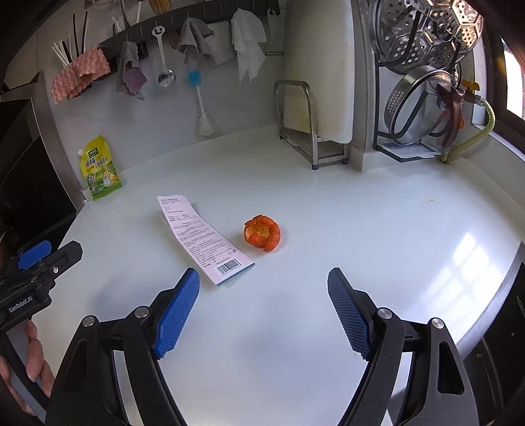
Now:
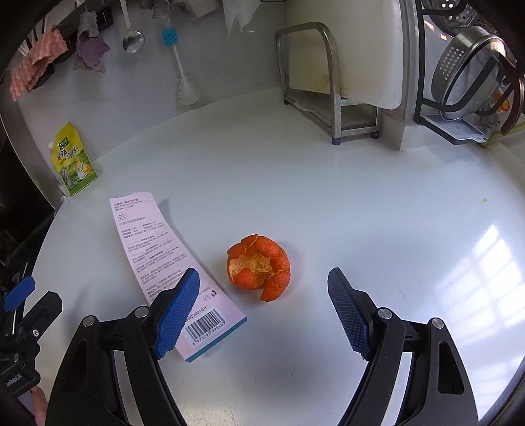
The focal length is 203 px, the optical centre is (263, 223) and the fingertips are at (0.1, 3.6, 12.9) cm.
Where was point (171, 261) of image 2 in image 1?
[205, 235]
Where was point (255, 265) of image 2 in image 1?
[260, 231]
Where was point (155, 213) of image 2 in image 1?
[190, 209]
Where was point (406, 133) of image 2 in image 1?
[365, 158]
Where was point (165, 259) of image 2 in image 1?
[201, 234]
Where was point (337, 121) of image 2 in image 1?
[315, 153]
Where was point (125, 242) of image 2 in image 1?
[171, 223]
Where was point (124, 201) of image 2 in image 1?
[168, 199]
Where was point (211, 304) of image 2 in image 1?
[233, 256]
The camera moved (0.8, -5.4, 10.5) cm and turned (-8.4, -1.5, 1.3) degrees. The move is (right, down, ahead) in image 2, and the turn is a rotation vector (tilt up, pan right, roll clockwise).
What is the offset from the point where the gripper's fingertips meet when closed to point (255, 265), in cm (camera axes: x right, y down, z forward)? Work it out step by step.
Same point in image 1: (260, 231)
Lens distortion: small
Corrected for the turn = (260, 231) rotated by (8.4, 1.5, -1.3) degrees = (265, 201)
Shift in y = 201 - 265 = -64 px
Pixels from centre = 201 - 223 = -22 px
Depth = (focal length * move down - pixels from centre * move ahead) / shift = (203 * (-5.4) - (-22) * 10.5) / (-64) = (-1096.2 - (-231)) / (-64) = -865.2 / (-64) = 13.5 cm
Right of the camera = (x - centre x) * depth / focal length = (255 - 263) * 13.5 / 203 = -0.5 cm
Down from the camera = (y - centre y) * depth / focal length = (265 - 223) * 13.5 / 203 = 2.8 cm
From the fingertips = (right, down, depth) - fingertips = (-0.5, 2.8, 13.5) - (0.1, 3.6, 12.9) = (-0.6, -0.8, 0.6) cm
Between the fingers? maybe
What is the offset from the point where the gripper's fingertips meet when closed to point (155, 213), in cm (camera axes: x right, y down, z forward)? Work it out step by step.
Same point in image 1: (190, 209)
Lens distortion: too large to triangulate
Estimated depth: about 19.7 cm
Right of the camera: about -11.7 cm
Down from the camera: about -1.1 cm
From the fingertips = (right, down, depth) - fingertips = (-11.7, -1.1, 19.7) - (0.1, 3.6, 12.9) = (-11.8, -4.7, 6.8) cm
Between the fingers? no
